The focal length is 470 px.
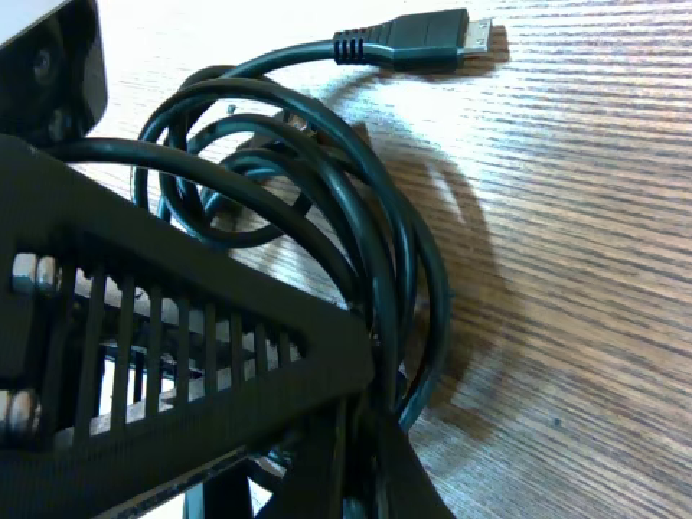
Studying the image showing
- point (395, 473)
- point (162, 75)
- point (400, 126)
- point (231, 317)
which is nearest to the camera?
point (395, 473)

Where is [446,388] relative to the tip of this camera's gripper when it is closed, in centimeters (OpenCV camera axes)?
(2.7, 0.4, 4.3)

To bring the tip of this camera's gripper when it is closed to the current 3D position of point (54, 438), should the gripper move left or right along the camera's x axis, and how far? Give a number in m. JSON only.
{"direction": "left", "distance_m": 0.043}

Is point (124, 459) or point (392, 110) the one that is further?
point (392, 110)

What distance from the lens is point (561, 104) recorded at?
0.114 metres

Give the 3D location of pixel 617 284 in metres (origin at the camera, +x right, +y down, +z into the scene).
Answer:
(0.064, 0.006, 0.108)

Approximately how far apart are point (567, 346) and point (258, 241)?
0.330 ft

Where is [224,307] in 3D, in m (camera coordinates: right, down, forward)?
(-0.023, 0.009, 0.088)

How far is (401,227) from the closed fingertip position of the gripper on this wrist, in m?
0.052

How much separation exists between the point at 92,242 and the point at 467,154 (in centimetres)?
9.6

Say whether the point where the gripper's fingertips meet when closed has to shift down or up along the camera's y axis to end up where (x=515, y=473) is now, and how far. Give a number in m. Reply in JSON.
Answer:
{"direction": "down", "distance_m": 0.024}

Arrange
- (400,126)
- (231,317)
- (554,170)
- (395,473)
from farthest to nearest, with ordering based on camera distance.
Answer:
(400,126) → (554,170) → (231,317) → (395,473)

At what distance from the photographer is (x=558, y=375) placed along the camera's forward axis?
118mm

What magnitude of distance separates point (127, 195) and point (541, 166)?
0.211 meters

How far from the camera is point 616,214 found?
108 mm

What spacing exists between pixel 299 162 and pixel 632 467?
11.6cm

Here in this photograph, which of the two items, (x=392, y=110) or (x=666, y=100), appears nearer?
(x=666, y=100)

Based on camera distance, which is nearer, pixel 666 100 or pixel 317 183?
pixel 666 100

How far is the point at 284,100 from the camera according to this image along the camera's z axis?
127 mm

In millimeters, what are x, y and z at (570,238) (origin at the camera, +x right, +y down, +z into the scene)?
(56, -5, 114)

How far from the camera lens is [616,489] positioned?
0.110 metres

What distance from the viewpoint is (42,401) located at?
0.221 feet

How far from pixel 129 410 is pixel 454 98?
0.112 m

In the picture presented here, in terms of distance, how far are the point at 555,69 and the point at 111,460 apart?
12.4cm

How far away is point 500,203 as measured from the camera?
125 millimetres

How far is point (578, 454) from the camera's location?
0.115m

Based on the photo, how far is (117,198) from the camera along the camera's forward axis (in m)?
0.082
